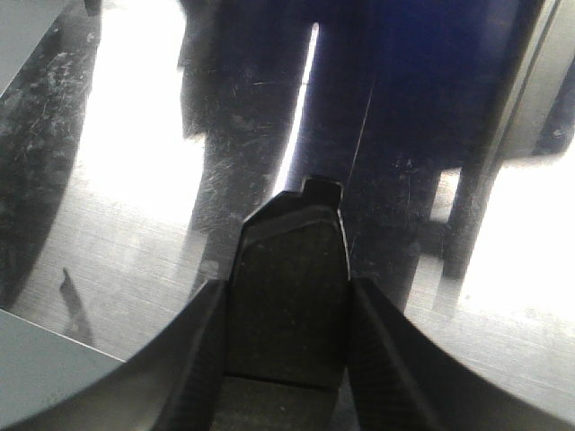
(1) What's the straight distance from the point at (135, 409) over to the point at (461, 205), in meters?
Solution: 0.308 m
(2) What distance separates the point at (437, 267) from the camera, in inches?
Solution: 12.2 in
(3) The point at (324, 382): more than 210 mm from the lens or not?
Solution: No
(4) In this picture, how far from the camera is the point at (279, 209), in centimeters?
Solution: 12.0 cm
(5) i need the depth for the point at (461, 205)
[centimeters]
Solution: 33.0 cm
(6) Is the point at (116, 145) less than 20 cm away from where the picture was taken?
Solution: No
